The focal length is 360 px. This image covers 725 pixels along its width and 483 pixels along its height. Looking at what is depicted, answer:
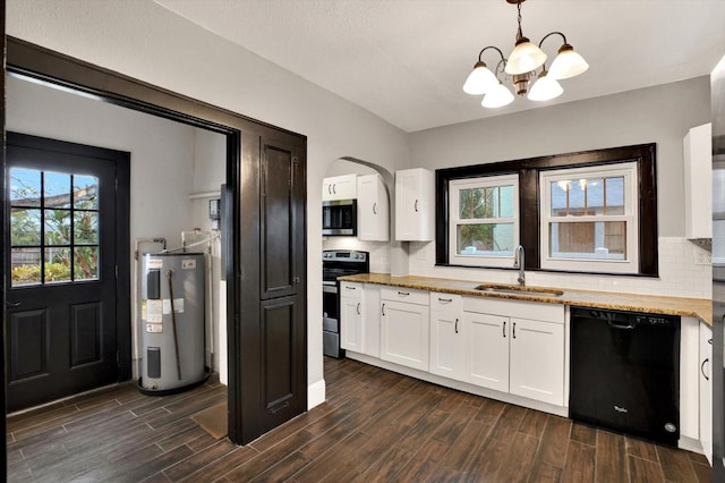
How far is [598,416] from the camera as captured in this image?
104 inches

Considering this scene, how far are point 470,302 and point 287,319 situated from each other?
1611 millimetres

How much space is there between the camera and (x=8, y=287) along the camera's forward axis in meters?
2.80

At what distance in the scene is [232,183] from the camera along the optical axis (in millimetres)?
2412

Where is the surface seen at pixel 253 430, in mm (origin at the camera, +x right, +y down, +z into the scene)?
(-763, 1316, 2484)

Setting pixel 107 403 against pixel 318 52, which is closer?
pixel 318 52

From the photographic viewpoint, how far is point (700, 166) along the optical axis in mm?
2504

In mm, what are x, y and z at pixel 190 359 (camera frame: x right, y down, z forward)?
(-1638, 1130, 3398)

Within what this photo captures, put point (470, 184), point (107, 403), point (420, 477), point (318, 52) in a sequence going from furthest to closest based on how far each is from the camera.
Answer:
point (470, 184)
point (107, 403)
point (318, 52)
point (420, 477)

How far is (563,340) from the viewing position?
2768 millimetres

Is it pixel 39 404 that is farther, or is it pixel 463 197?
pixel 463 197

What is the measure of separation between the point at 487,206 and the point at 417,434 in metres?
2.40

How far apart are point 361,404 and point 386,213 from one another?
2.12 metres

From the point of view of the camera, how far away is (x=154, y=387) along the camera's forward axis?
3.21 m

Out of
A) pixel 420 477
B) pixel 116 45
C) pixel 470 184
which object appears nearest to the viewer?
pixel 116 45

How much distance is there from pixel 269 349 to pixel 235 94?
180 cm

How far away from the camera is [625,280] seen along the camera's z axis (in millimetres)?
3082

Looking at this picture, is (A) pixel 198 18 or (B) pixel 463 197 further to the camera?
(B) pixel 463 197

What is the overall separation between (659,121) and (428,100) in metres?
1.91

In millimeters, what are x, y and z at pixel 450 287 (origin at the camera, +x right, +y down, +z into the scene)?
(830, 434, 3365)

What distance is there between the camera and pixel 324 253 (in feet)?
16.1

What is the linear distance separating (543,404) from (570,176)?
6.74 ft

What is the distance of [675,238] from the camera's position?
2873 mm
